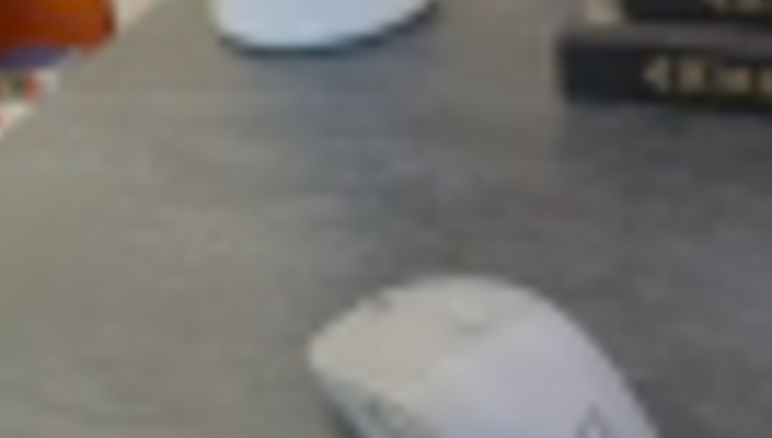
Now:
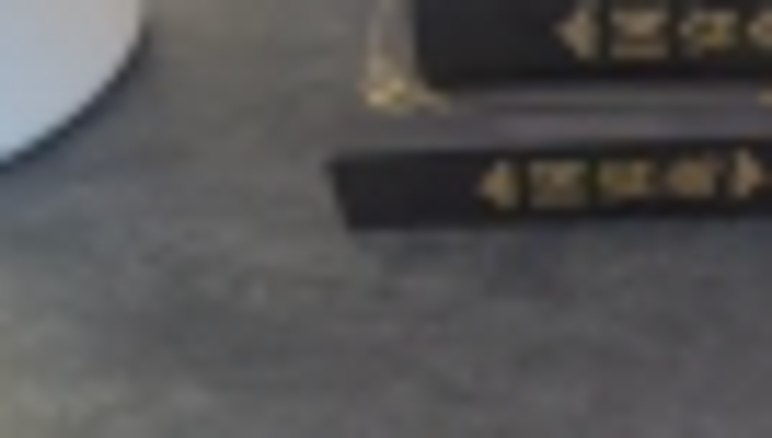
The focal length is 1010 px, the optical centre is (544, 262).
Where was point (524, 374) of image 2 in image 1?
[653, 164]
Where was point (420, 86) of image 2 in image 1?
[622, 16]
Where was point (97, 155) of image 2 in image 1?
[399, 50]
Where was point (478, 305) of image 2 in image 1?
[632, 134]
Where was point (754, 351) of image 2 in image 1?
out of view
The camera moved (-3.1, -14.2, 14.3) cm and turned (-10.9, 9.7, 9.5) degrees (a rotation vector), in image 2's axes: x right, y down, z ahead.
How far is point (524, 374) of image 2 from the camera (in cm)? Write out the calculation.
Same point in image 1: (653, 164)
Lens distortion: small
With the camera's turn undone = (653, 164) rotated by (10.9, -9.7, -9.5) degrees = (448, -38)
Shift in y = -38 - 374 = -412 px
Pixels from centre = -38 - 262 = -300 px
Depth = (focal length × move down - pixels from centre × move ahead) / shift = (1010 × (-14.2) - (-300) × 14.3) / (-412) = (-14342 - (-4290)) / (-412) = -10052 / (-412) = 24.4 cm
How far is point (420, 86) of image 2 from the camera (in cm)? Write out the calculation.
Same point in image 1: (622, 16)
Lens distortion: small
With the camera's turn undone = (622, 16) rotated by (10.9, -9.7, -9.5) degrees = (389, -197)
Shift in y = -197 - 86 = -283 px
Pixels from centre = -197 - 262 = -459 px
Depth = (focal length × move down - pixels from centre × move ahead) / shift = (1010 × (-14.2) - (-459) × 14.3) / (-283) = (-14342 - (-6563.7)) / (-283) = -7778.3 / (-283) = 27.5 cm
